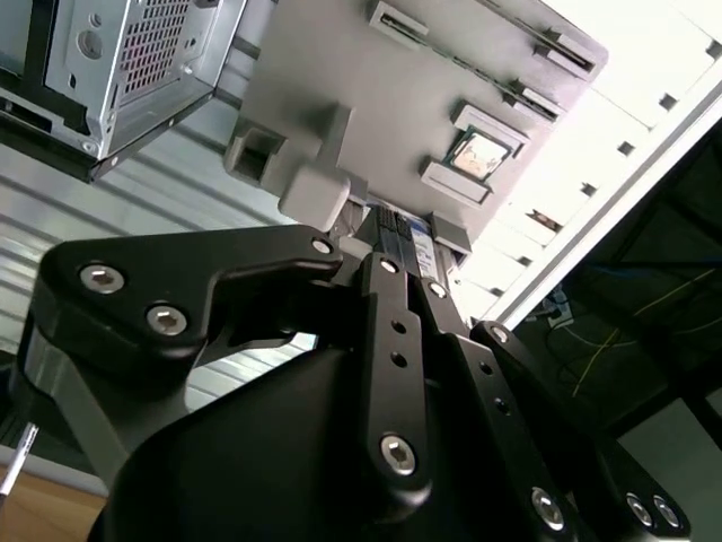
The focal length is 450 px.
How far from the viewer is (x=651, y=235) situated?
123.8cm

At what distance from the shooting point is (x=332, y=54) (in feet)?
1.017

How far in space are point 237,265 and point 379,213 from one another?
79 millimetres

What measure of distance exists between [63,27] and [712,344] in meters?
1.825

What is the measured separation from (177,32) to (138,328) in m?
0.238

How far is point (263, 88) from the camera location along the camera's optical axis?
12.79 inches

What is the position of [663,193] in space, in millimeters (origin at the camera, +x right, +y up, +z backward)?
(804, 199, -1167)

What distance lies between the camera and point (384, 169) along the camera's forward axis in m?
0.353

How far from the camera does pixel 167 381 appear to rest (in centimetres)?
7.1

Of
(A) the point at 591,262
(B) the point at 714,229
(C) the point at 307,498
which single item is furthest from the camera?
(A) the point at 591,262

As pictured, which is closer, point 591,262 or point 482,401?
point 482,401

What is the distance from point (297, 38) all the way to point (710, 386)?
55.15 inches

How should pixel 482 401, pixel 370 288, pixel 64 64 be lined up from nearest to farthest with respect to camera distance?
pixel 482 401 → pixel 370 288 → pixel 64 64

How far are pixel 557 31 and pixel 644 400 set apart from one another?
1.720m

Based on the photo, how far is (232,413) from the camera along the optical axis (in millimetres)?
67

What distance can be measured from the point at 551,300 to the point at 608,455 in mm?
1405

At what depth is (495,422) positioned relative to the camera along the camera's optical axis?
80 millimetres

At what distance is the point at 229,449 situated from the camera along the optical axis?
61mm

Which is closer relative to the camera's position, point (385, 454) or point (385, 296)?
point (385, 454)

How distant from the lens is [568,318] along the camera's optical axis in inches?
55.92

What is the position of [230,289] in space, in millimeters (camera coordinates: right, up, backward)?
(-26, -4, -91)

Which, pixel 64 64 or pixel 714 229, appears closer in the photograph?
pixel 64 64

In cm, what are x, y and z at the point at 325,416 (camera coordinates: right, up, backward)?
(-0.6, -2.5, -7.5)
